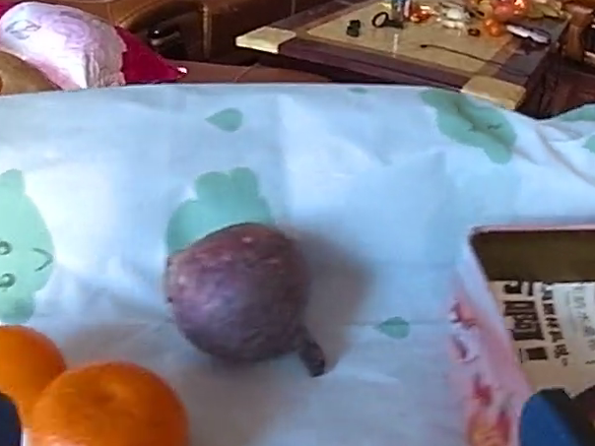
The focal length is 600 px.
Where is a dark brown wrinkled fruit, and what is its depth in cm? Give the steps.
Pixel: (232, 289)
Edge pixels: (225, 228), (252, 362)
Size in pixels = sqrt((252 - 225)^2 + (362 - 228)^2) = 137 px
True size: about 4.6 cm
Depth = focal length * true size / size in pixels = 600 * 4.6 / 137 = 20.1 cm
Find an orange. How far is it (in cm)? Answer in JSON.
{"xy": [106, 436], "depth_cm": 14.9}
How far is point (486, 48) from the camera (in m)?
1.622
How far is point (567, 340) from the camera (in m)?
0.217
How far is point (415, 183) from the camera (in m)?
0.237
